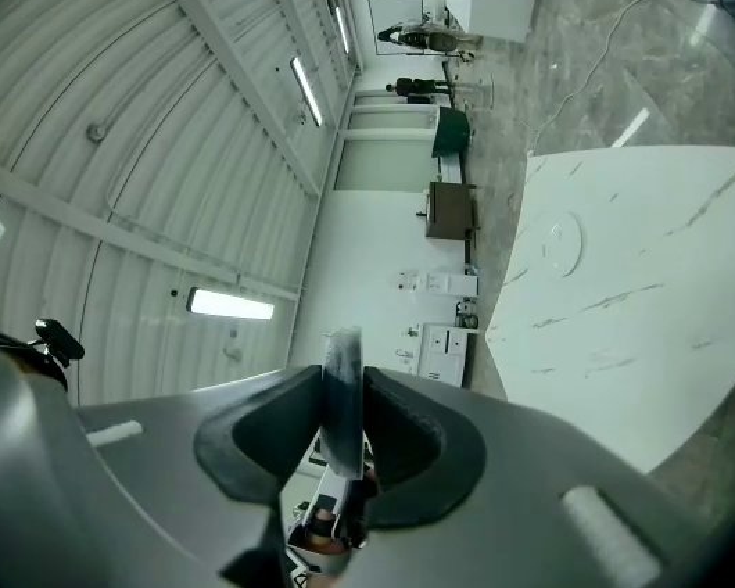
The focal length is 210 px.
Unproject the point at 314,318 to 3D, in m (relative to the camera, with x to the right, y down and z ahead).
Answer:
(-0.926, 0.435, 3.590)

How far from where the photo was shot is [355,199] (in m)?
3.87

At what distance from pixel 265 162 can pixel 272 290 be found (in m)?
1.77

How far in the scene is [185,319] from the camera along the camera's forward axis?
5.205 feet

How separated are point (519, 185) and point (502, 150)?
690mm

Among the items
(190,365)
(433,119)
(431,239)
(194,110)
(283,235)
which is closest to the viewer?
(194,110)

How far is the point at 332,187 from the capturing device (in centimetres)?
399.3

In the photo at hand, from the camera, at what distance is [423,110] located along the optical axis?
12.922ft

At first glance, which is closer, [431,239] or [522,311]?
[522,311]

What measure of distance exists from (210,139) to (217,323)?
1.97 m

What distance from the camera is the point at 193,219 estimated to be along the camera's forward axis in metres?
1.48

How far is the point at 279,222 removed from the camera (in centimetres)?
293.3

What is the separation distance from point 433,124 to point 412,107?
2.334 feet

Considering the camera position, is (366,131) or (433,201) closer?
(433,201)

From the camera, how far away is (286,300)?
348.0cm

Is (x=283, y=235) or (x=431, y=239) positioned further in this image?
(x=431, y=239)

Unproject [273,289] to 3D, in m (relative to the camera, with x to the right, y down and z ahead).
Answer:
(-1.311, -0.050, 2.772)

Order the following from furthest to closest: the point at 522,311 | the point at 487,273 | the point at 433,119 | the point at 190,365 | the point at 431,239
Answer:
1. the point at 433,119
2. the point at 431,239
3. the point at 487,273
4. the point at 190,365
5. the point at 522,311

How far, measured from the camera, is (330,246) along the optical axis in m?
3.77

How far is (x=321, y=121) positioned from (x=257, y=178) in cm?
167.8

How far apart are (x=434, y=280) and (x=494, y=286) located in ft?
2.83

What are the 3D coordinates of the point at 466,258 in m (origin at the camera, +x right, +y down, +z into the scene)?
(1.689, -0.569, 3.379)

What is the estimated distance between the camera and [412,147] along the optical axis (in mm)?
4055
